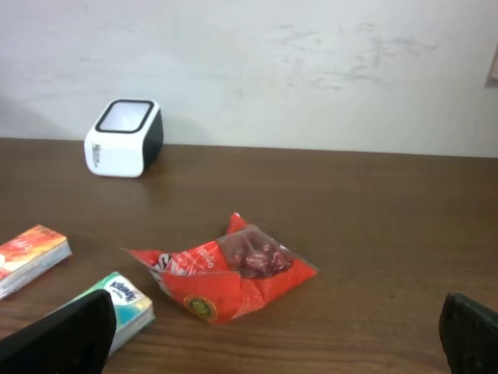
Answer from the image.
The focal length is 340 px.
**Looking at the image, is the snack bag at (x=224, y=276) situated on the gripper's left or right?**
Left.

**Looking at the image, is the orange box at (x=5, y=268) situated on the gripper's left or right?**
Left.

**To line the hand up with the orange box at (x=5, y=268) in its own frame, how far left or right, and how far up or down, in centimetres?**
25.0 centimetres to the left and 12.5 centimetres down.

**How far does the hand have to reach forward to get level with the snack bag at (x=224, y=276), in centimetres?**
Around 14.7 centimetres.

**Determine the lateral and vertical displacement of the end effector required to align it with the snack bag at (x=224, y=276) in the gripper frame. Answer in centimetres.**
4.3 centimetres to the left and 11.1 centimetres down.

